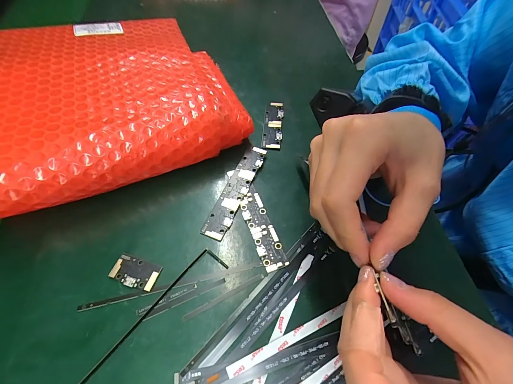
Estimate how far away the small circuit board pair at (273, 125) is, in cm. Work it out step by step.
Opposite edges: (276, 102), (270, 149)
Real size ≈ 5.6 cm
Size in pixels = sqrt((276 - 270)^2 + (149 - 102)^2) = 47 px
Focal length ≈ 260 px
Depth = focal length * real size / size in pixels = 260 * 5.6 / 47 = 31.0 cm
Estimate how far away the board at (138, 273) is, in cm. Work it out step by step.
Opposite edges: (114, 265), (156, 281)
Real size ≈ 3.6 cm
Size in pixels = sqrt((156 - 114)^2 + (281 - 265)^2) = 45 px
Depth = focal length * real size / size in pixels = 260 * 3.6 / 45 = 20.8 cm
